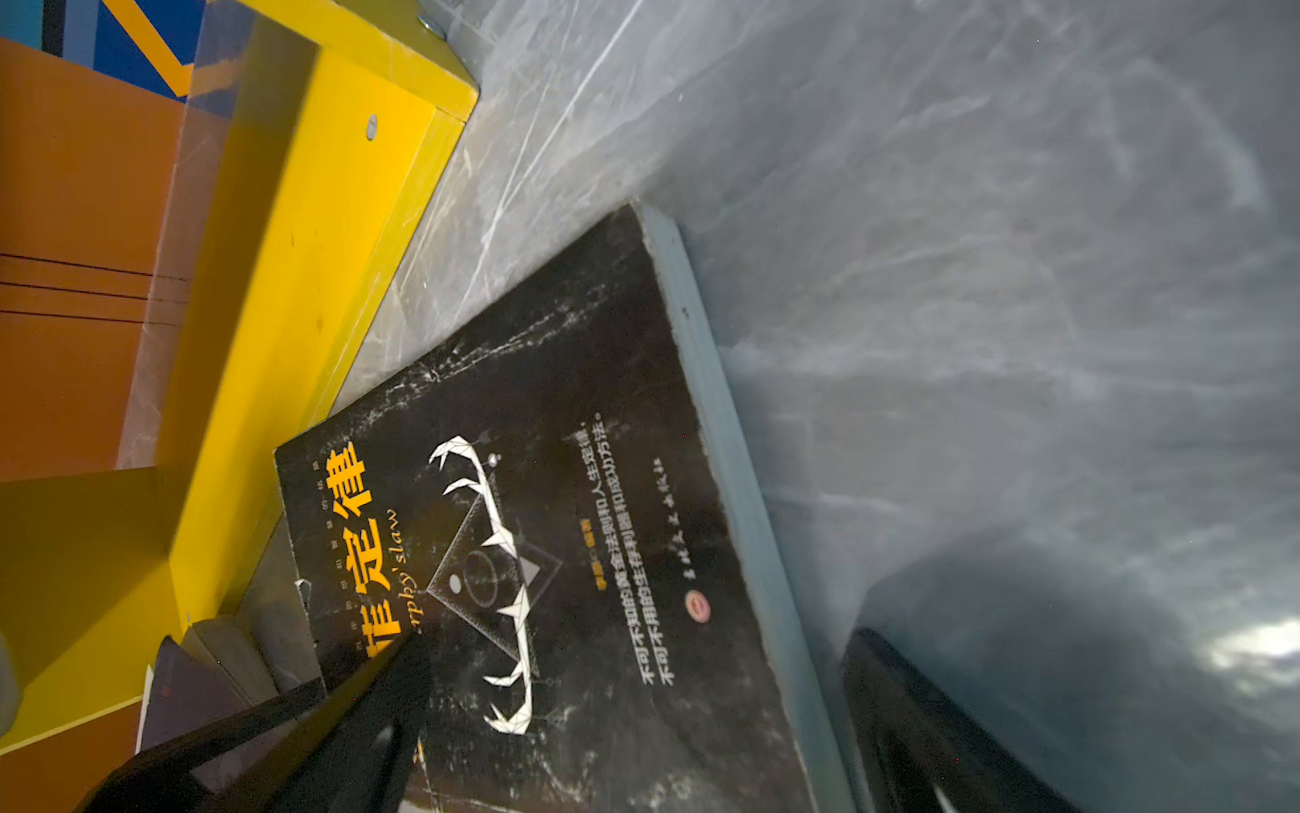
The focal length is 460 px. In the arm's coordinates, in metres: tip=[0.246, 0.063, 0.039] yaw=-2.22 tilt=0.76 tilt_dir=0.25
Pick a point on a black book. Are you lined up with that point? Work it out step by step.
Black book: pixel (562, 527)
Going straight down, the gripper lands at: (665, 625)
Error right in the picture ≈ -0.033 m
Error up in the picture ≈ 0.017 m
Picture right, in the arm's axes = (cos(yaw), sin(yaw)) = (cos(-2.22), sin(-2.22)) = (-0.605, -0.797)
Picture up, in the arm's axes = (-sin(yaw), cos(yaw)) = (0.797, -0.605)
Move = error right × picture right + error up × picture up = -0.033 × (-0.605, -0.797) + 0.017 × (0.797, -0.605) = (0.034, 0.016) m
New position = tip + move = (0.246, 0.063) + (0.034, 0.016) = (0.280, 0.079) m
Length of the move = √(0.034² + 0.016²) = 0.038 m
Lined up (within 0.02 m)? 0.038 ≥ 0.02, so no
